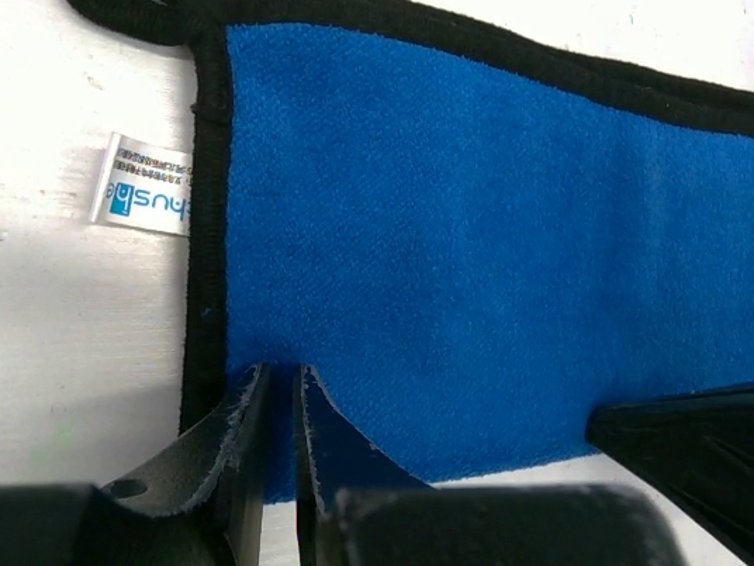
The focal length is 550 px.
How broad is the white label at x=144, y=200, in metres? 0.022 m
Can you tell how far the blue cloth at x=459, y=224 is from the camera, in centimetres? 17.4 cm
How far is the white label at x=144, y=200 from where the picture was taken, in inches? 5.4 in
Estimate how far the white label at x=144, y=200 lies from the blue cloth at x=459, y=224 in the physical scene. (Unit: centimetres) 9.6 cm
